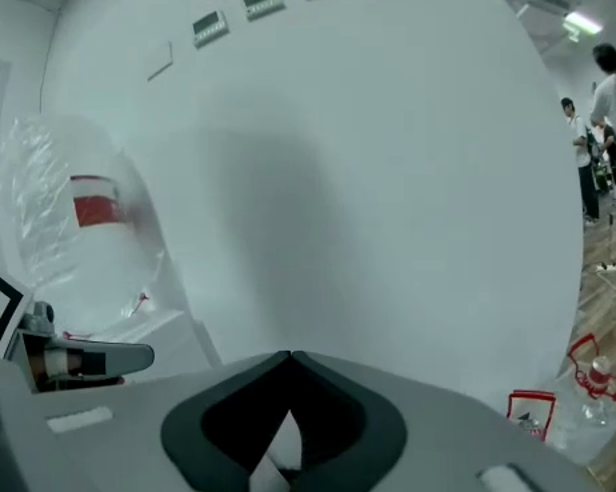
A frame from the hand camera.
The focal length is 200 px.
Input: Quick one: depth of pixel (x=279, y=274)?
Output: About 14.6 in
Input: How far away does pixel (x=280, y=92) sit from the point where this was shot?
Output: About 12.3 in
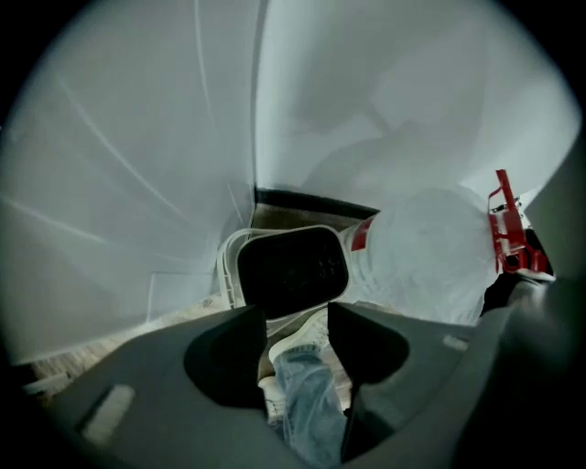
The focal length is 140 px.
Input: Quick one: depth of pixel (x=382, y=175)?
Output: About 12.3 in
Input: How far away does pixel (x=249, y=201) sit from the point where this was shot?
Output: About 13.9 in
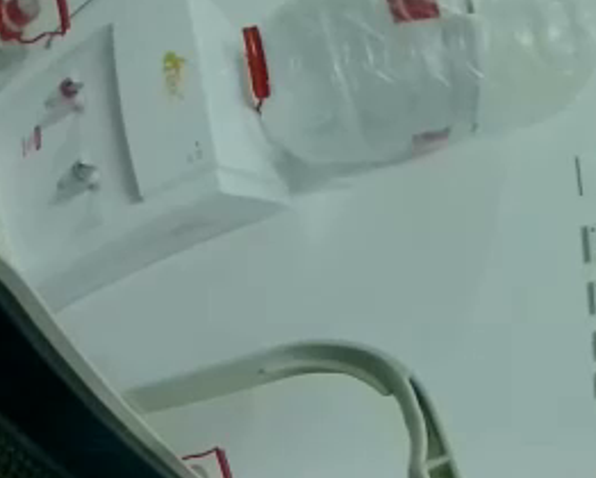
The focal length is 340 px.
Input: Quick one: depth of pixel (x=265, y=290)?
Output: About 27.3 in
Input: How far away does pixel (x=390, y=253) sit from the point where this was shot?
Output: About 24.9 in
